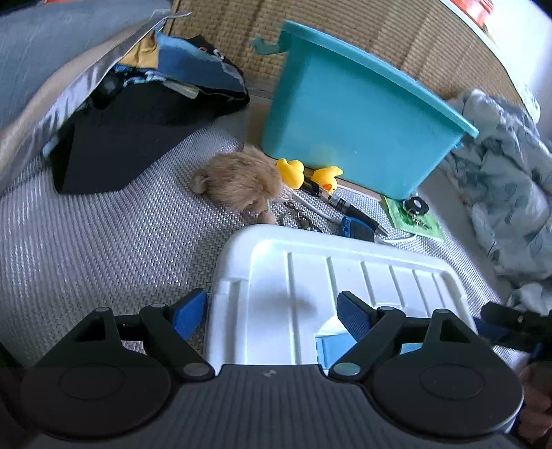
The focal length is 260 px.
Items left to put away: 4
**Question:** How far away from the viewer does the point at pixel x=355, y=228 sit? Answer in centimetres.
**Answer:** 24.3 cm

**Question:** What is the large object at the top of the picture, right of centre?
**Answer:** A teal plastic bin.

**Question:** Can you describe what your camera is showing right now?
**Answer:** My black gripper is in front of a white plastic lid on a grey textured surface, with a teal bin, a furry brown item, small yellow toys and other odds and ends behind it.

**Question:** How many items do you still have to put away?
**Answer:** I have 4 items left to put away.

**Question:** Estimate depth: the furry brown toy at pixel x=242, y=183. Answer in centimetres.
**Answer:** 19.5 cm

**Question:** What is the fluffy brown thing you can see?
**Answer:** A furry toy or pom-pom.

